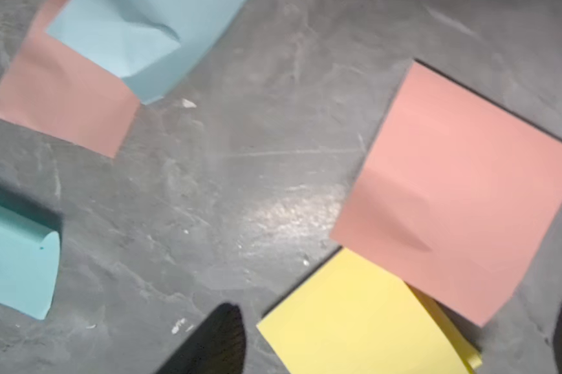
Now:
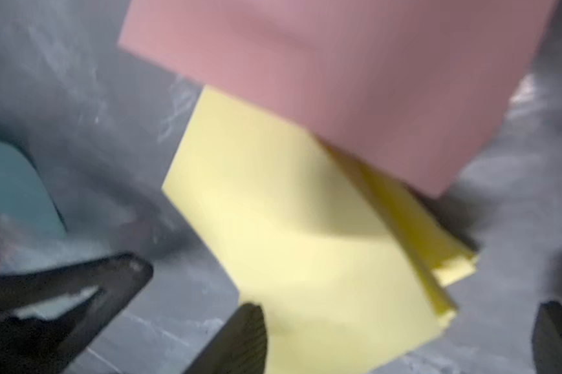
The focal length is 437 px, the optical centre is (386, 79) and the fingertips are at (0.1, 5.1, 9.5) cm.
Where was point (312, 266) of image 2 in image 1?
[385, 370]
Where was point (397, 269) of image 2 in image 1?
[453, 362]
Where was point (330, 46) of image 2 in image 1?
[440, 251]
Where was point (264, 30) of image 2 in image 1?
[407, 238]
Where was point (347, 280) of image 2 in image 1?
out of view
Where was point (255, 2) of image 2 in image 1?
[404, 225]
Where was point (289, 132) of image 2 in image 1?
[400, 286]
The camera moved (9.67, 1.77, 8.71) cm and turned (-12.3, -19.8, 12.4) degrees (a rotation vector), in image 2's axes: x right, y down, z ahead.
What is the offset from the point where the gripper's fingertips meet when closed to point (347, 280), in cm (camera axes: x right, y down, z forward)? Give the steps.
In image 1: out of view, so can't triangulate
Depth ≈ 10.4 cm
Right of the camera ≈ -0.9 cm
Down from the camera ≈ 4.5 cm
Offset = (right, down, depth) - fingertips = (-0.9, 4.5, 10.4) - (0.1, 5.1, 9.5) = (-1.0, -0.6, 0.9) cm
Would the fingertips close on that exact spot? maybe
